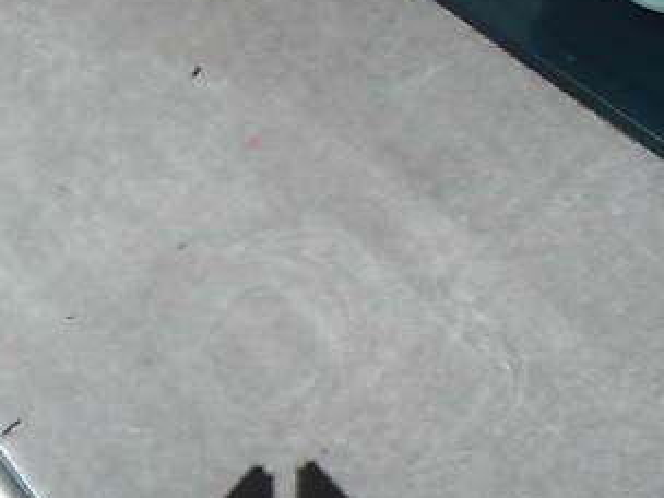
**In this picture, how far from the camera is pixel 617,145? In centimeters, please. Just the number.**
35.3

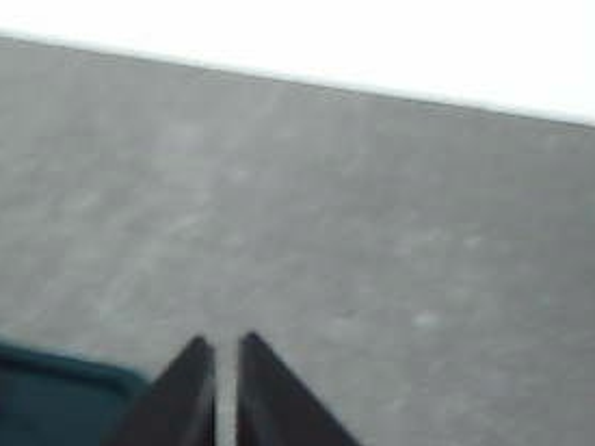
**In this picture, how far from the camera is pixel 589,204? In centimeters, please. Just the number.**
63.1

